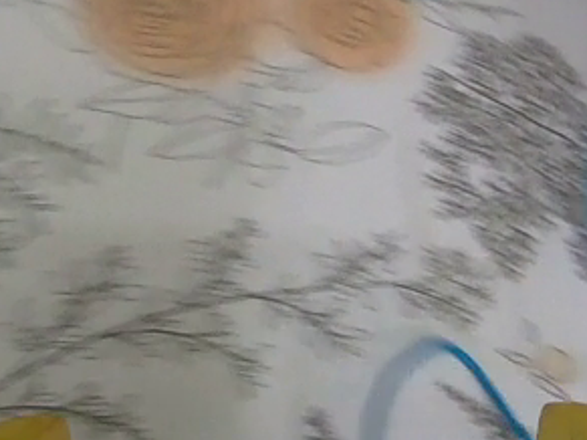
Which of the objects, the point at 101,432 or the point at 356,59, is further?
the point at 356,59

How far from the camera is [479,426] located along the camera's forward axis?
16.7 centimetres

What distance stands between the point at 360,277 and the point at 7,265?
70 millimetres

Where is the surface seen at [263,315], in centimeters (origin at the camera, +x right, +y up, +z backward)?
(-0.6, -1.9, -15.9)

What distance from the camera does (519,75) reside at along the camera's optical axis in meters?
0.188

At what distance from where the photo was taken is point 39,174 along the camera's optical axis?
0.498 feet

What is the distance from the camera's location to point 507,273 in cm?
17.7

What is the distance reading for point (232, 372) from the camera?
155 mm

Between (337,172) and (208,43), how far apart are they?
39 millimetres

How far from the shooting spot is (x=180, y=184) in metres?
0.159

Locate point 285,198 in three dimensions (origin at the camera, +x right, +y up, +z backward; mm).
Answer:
(-2, 5, -165)

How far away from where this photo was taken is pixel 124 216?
6.10 inches

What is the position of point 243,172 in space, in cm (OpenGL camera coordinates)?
(-1.1, 1.0, -16.4)

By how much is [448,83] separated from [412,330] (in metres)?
0.058

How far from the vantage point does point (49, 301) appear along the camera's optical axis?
14.8 centimetres

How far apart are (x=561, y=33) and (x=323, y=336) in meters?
0.099

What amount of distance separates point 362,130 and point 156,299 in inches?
2.28

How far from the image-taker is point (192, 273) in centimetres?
15.7

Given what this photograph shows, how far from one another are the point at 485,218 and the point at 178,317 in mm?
72

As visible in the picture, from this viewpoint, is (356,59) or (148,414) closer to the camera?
(148,414)
